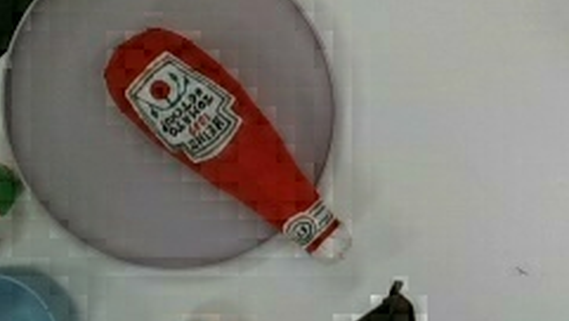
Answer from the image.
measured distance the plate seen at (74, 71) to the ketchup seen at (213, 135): 13 cm
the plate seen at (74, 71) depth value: 56 cm
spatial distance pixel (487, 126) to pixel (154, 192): 25 cm
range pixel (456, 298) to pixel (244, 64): 23 cm
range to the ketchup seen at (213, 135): 50 cm
